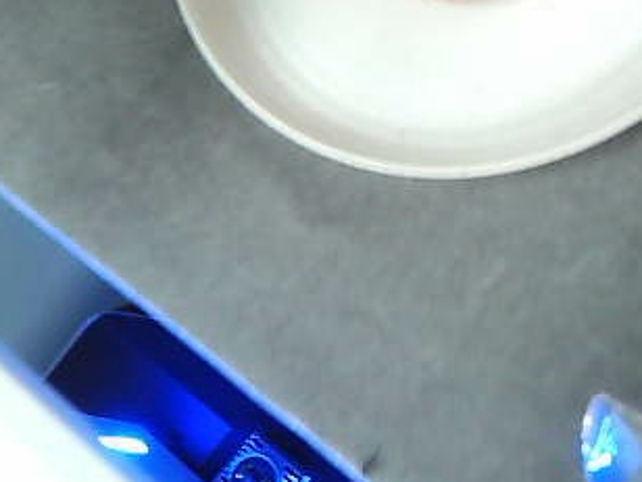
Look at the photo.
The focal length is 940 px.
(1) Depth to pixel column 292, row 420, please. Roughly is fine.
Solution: Close to 0.32 m.
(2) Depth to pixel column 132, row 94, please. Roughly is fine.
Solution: Close to 0.35 m.
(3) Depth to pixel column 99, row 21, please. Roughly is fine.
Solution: Close to 0.36 m.
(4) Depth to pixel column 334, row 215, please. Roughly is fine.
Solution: Close to 0.33 m.
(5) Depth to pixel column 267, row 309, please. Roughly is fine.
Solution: Close to 0.33 m.
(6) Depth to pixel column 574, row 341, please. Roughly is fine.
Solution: Close to 0.31 m.
